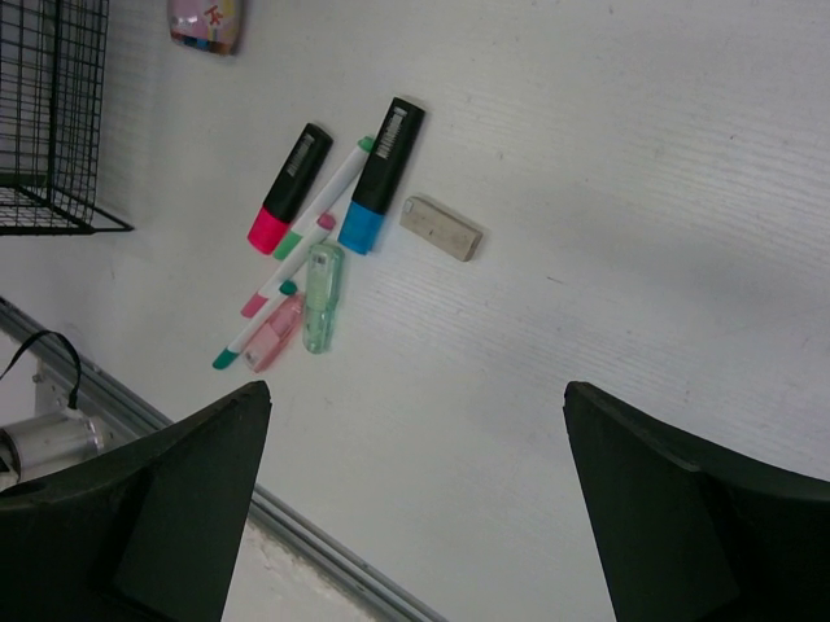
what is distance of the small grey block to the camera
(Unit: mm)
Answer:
322 mm
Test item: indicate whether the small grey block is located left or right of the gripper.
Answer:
right
